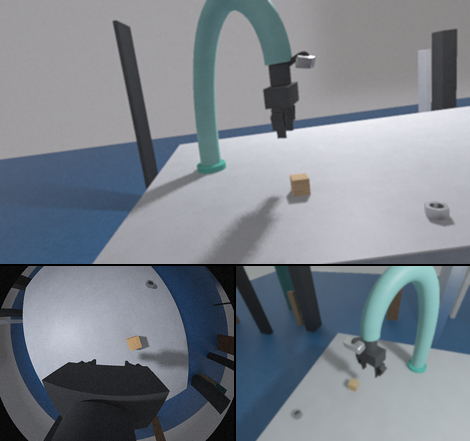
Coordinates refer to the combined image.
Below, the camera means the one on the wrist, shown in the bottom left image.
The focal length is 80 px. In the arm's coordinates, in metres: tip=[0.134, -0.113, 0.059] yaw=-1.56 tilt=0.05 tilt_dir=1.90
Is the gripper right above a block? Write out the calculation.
Block: pixel (133, 343)
Spot straight below the gripper: (114, 352)
Gap right in the image: about 0.059 m
Gap up in the image: about 0.040 m
Image right, in the arm's axes = (cos(yaw), sin(yaw)) = (cos(-1.56), sin(-1.56)) = (0.011, -1.000)
Image up, in the arm's axes = (-sin(yaw), cos(yaw)) = (1.000, 0.011)
Move = gap right * image right + gap up * image up = 0.059 * (0.011, -1.000) + 0.040 * (1.000, 0.011) = (0.041, -0.059) m
Goal = tip + move = (0.134, -0.113) + (0.041, -0.059) = (0.175, -0.172) m
Length of the move = sqrt(0.041^2 + (-0.059)^2) = 0.072 m
Lined up (within 0.02 m)? 0.072 >= 0.02, so no
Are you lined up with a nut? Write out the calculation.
Nut: pixel (150, 283)
Spot straight below the gripper: (114, 352)
Gap right in the image: about 0.129 m
Gap up in the image: about 0.293 m
Image right, in the arm's axes = (cos(yaw), sin(yaw)) = (cos(-1.56), sin(-1.56)) = (0.011, -1.000)
Image up, in the arm's axes = (-sin(yaw), cos(yaw)) = (1.000, 0.011)
Move = gap right * image right + gap up * image up = 0.129 * (0.011, -1.000) + 0.293 * (1.000, 0.011) = (0.294, -0.126) m
Goal = tip + move = (0.134, -0.113) + (0.294, -0.126) = (0.428, -0.239) m
Length of the move = sqrt(0.294^2 + (-0.126)^2) = 0.320 m
Lined up (within 0.02 m)? 0.320 >= 0.02, so no
